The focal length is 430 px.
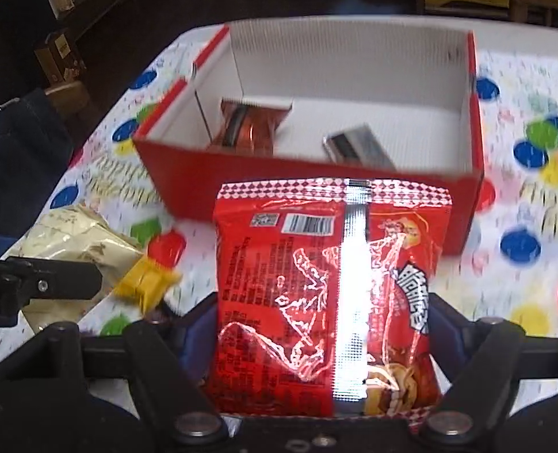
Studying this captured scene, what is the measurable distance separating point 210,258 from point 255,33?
26.3 cm

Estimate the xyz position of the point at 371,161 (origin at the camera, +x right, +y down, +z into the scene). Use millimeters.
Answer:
(88, -61, 398)

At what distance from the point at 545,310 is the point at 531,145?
0.201 metres

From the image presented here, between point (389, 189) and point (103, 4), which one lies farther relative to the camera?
point (103, 4)

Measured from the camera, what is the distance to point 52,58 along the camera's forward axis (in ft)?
6.561

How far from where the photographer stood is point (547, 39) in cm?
52.5

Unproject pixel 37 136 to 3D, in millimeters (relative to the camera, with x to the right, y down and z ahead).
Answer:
(-407, -141, 622)

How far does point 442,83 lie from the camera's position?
17.01 inches

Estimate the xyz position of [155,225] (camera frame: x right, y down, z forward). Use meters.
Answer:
(-0.127, 0.000, 0.428)

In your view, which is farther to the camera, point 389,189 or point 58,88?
point 58,88

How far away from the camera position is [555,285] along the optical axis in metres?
0.304

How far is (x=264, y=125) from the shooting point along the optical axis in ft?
1.422

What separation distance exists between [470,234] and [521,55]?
1.120 ft

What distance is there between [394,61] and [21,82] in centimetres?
227.9

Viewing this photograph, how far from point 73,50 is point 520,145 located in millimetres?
2471

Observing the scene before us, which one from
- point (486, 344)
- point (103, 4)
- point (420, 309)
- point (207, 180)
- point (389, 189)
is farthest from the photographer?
point (103, 4)

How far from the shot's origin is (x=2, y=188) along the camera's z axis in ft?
1.904

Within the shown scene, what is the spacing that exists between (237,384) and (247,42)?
0.436 m

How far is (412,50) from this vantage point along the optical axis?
416 millimetres

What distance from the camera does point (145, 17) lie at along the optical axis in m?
2.637

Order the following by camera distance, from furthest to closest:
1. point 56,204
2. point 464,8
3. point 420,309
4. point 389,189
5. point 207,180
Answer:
point 464,8 > point 56,204 > point 207,180 > point 389,189 > point 420,309

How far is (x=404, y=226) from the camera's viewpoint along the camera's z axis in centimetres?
14.1
